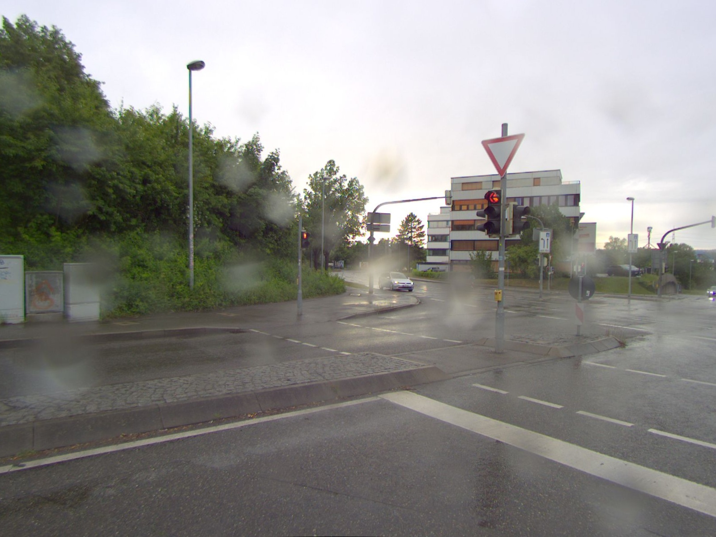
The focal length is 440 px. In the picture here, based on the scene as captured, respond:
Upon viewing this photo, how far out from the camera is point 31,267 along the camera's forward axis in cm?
1162

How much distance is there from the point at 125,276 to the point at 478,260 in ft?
191

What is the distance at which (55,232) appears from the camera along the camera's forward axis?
12880mm

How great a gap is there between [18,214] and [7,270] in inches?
165

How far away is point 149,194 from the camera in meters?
16.7

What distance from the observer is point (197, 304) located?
48.3 feet

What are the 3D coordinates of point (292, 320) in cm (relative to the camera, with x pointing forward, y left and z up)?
(1284, 193, -147)

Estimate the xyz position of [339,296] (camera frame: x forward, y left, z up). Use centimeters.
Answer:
(2176, 94, -132)

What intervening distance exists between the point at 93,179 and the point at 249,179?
363 inches

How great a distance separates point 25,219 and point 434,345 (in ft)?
45.4

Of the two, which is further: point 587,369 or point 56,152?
point 56,152

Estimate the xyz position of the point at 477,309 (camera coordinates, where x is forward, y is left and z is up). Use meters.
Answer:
(17.92, -4.77, -1.60)

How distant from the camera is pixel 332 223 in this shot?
46.1m

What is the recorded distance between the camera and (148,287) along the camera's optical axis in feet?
43.5

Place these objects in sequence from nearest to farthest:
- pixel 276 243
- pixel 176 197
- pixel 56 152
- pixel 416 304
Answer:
1. pixel 56 152
2. pixel 176 197
3. pixel 416 304
4. pixel 276 243

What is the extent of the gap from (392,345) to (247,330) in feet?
12.6

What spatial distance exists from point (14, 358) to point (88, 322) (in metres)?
1.72

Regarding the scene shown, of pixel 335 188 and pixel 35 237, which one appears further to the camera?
pixel 335 188

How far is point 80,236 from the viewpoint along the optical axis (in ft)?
45.1

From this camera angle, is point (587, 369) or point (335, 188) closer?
point (587, 369)

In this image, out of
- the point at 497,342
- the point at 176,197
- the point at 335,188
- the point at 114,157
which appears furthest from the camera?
the point at 335,188

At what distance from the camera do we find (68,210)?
15.2 metres

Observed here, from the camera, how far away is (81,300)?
11.0 meters
